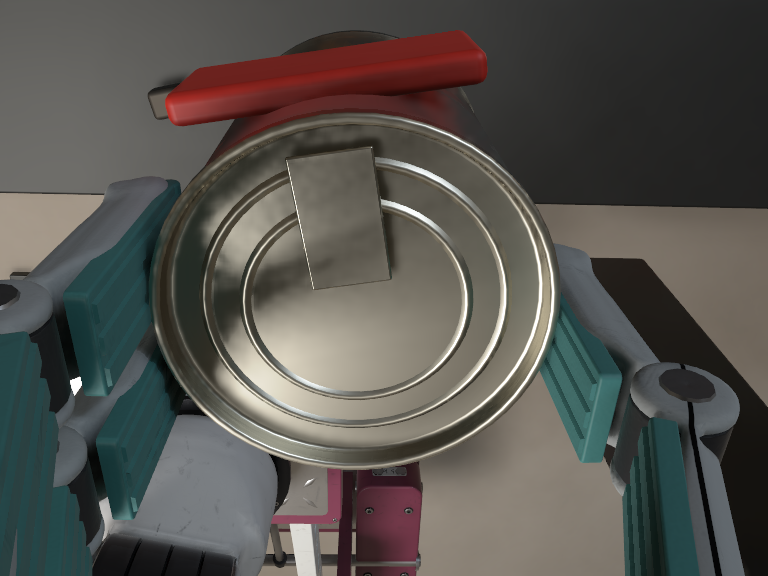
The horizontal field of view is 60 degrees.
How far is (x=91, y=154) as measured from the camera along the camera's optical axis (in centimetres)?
53.0

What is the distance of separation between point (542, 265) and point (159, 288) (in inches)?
2.60

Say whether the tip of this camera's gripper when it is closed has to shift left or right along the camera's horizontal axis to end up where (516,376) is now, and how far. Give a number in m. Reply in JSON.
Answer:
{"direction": "right", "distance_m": 0.031}

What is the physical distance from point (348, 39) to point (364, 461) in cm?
10.4

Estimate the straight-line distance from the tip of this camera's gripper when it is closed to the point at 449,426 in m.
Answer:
0.029

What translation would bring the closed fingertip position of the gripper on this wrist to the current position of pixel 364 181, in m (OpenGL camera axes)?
(0.002, 0.022, 0.025)

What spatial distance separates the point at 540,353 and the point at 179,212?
0.067 metres

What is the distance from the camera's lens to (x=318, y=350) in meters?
0.125

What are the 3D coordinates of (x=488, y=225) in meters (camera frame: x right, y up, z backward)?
(0.018, 0.011, -0.113)

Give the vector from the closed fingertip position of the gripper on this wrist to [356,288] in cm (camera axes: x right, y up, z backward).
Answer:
(0.1, 0.5, 1.4)

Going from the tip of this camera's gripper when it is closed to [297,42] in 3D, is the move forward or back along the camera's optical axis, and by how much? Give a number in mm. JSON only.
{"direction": "forward", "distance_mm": 361}

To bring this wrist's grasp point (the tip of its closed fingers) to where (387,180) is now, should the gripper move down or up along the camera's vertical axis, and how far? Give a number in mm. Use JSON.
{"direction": "up", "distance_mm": 23}

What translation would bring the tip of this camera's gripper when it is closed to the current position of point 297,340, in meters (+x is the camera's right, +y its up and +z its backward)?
(-0.010, -0.004, 0.009)

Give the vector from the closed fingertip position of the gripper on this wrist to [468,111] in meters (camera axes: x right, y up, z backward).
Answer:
(0.024, 0.043, -0.011)

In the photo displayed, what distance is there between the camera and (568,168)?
0.545 metres

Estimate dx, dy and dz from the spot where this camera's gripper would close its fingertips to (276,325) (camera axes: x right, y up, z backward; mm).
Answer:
(-14, -2, 11)

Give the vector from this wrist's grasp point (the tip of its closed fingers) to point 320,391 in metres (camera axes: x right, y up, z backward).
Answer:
(-0.007, -0.015, 0.004)

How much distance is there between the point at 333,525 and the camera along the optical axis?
1.460m

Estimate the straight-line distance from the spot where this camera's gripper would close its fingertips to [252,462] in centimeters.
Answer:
46.4

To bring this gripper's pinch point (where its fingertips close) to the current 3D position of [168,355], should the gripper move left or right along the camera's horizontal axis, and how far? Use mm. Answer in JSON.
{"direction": "left", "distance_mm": 33}
